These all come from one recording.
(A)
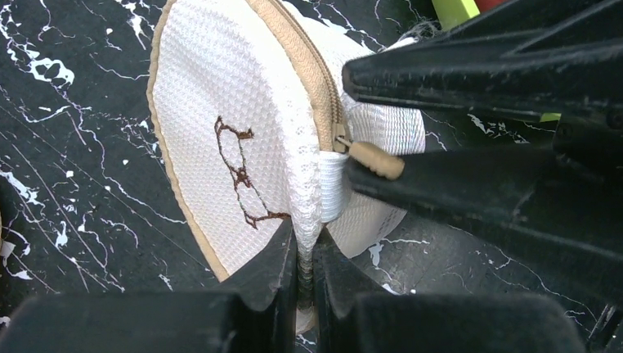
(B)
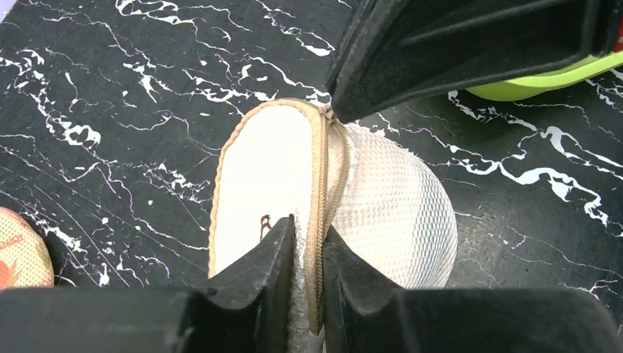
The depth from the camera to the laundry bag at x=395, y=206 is 16.9 centimeters.
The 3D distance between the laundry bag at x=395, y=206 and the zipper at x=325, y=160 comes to 5.0 centimeters.
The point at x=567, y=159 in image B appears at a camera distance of 31.5 centimeters.
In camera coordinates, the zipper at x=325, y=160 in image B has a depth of 13.9 centimeters.
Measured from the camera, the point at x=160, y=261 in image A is 29.4 centimeters away.
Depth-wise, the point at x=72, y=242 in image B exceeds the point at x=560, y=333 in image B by 31.0 centimeters.
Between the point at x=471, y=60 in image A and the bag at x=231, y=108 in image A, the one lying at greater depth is the bag at x=231, y=108 in image A.
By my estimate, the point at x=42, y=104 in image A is 31.3 centimeters from the camera.
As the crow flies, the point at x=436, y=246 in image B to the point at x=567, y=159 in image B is 22.1 centimeters.
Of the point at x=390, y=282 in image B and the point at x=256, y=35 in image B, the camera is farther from the point at x=256, y=35 in image B.
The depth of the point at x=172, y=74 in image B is 37.6 centimeters.
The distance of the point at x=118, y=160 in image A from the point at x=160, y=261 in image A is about 9.6 centimeters.
